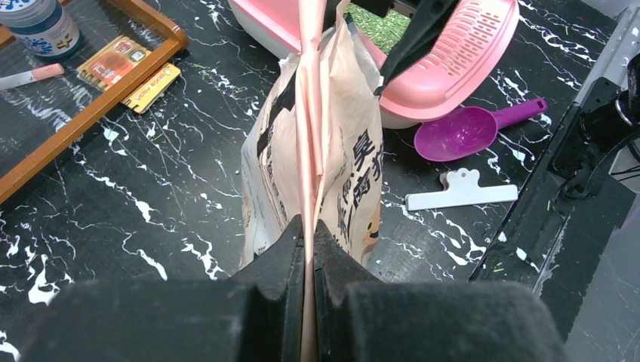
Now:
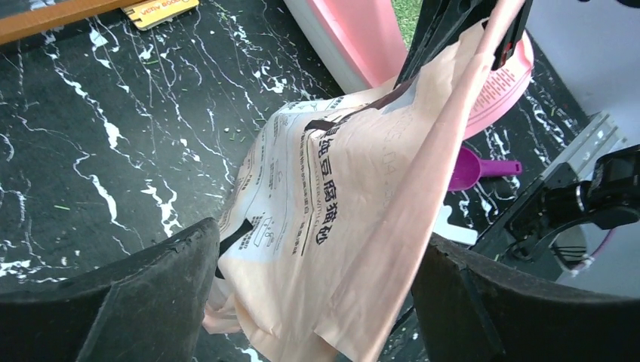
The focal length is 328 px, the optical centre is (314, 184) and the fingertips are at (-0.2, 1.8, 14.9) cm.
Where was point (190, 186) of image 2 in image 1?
[221, 233]
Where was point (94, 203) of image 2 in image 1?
[147, 273]
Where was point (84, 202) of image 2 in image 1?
[139, 274]
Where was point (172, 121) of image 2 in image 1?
[189, 181]
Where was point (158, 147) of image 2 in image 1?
[184, 208]
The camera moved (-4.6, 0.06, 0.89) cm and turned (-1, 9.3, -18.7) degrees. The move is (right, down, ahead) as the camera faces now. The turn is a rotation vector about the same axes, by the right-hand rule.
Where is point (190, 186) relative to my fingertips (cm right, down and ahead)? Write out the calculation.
In image 1: (221, 233)
Lens distortion: small
With the camera's turn undone = (221, 233) rotated by (1, -9.3, 18.7) degrees = (150, 187)
Disparity in x = 150 - 190 = -40 px
Pixels from centre = 150 - 314 = -164 px
Depth = (focal length × move right - pixels from centre × move ahead) / disparity = (328 × (-4.6) - (-164) × 0.89) / (-40) = (-1508.8 - (-145.96)) / (-40) = -1362.84 / (-40) = 34.1 cm
Right of the camera = (x - centre x) × depth / focal length = (190 - 314) × 34.1 / 328 = -12.9 cm
Down from the camera = (y - centre y) × depth / focal length = (186 - 184) × 34.1 / 328 = 0.2 cm
From the fingertips = (right, down, depth) - fingertips = (-12.9, 0.2, 34.1) - (-0.2, 1.8, 14.9) = (-12.7, -1.6, 19.2) cm
Between the fingers? no
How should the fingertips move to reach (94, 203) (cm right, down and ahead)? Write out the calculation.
In image 1: (147, 273)
Lens distortion: small
With the camera's turn undone = (147, 273) rotated by (1, -9.3, 18.7) degrees = (53, 203)
Disparity in x = 53 - 94 = -41 px
Pixels from centre = 53 - 314 = -261 px
Depth = (focal length × move right - pixels from centre × move ahead) / disparity = (328 × (-4.6) - (-261) × 0.89) / (-41) = (-1508.8 - (-232.29)) / (-41) = -1276.51 / (-41) = 31.1 cm
Right of the camera ≈ -21.1 cm
Down from the camera ≈ 1.8 cm
From the fingertips = (right, down, depth) - fingertips = (-21.1, 1.8, 31.1) - (-0.2, 1.8, 14.9) = (-20.9, 0.0, 16.2) cm
Between the fingers? no
